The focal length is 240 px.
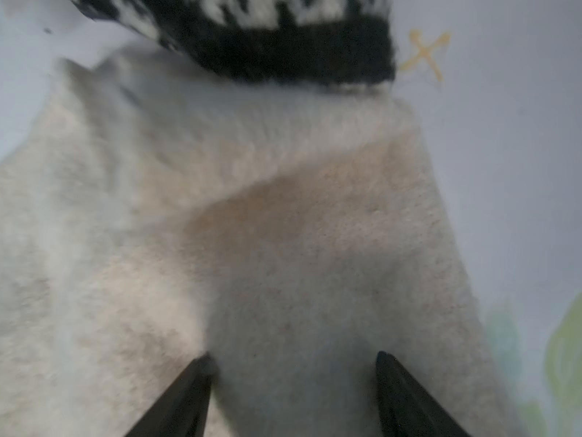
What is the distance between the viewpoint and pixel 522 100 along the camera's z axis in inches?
4.42

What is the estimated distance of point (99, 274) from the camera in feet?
0.313

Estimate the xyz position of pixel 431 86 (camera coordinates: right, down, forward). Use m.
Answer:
(0.065, -0.057, 0.117)

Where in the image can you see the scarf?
(273, 246)

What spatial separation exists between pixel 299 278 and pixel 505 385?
0.100 metres

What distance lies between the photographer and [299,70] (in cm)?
8.8

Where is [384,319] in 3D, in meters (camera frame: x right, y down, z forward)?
(0.037, 0.038, 0.099)

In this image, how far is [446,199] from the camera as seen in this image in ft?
0.375

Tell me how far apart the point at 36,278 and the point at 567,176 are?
9.12 inches

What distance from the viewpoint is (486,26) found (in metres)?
0.115

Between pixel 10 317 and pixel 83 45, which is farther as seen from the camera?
pixel 83 45

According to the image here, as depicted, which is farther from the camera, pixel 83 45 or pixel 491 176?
pixel 83 45

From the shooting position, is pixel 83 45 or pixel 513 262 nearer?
pixel 513 262

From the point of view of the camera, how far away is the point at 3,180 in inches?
4.26

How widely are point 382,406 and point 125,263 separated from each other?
0.109 metres

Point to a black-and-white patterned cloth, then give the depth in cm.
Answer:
(273,38), 8.1 cm

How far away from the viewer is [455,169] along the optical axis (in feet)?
0.376

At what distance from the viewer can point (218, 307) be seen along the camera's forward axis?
0.096 metres

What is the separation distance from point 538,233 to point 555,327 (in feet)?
0.123
